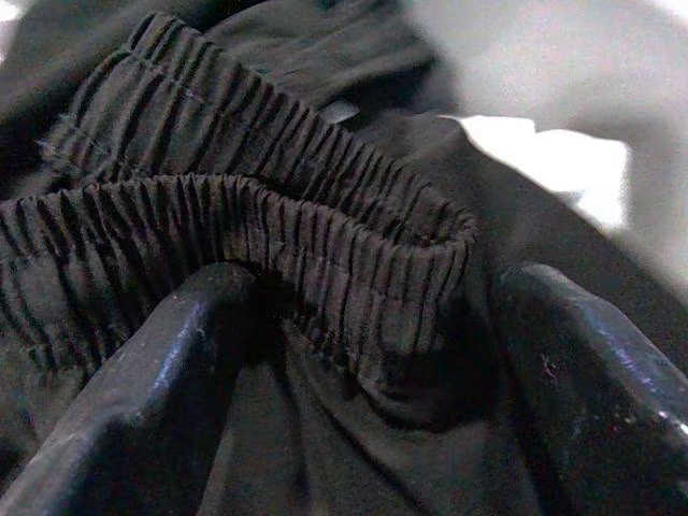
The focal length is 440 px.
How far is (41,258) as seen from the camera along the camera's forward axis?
88mm

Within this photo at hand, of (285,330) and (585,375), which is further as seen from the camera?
(285,330)

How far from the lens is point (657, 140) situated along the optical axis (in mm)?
192

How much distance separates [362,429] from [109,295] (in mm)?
62

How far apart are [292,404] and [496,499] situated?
48mm

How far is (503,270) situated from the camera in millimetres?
107

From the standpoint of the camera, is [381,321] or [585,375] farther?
[381,321]

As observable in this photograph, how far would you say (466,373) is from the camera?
99mm

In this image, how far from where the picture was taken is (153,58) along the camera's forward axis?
0.313ft

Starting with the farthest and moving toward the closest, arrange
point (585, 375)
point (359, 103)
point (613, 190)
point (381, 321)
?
1. point (613, 190)
2. point (359, 103)
3. point (381, 321)
4. point (585, 375)

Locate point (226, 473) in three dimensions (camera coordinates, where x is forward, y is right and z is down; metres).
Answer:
(0.099, -0.028, 0.049)

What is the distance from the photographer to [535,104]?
0.754 feet

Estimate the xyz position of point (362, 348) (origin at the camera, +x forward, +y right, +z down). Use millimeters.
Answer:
(94, 3, 20)

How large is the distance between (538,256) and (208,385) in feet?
0.29

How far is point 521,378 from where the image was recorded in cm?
9.2

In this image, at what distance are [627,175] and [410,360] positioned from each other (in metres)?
0.16

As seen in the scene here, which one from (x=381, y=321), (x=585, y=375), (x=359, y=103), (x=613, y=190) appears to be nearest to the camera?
(x=585, y=375)

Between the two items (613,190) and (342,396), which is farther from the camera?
(613,190)

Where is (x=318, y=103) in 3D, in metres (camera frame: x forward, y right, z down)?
(0.125, -0.008, -0.044)

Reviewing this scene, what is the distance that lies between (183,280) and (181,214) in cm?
1.4

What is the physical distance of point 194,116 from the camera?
97 millimetres

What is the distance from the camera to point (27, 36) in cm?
13.7
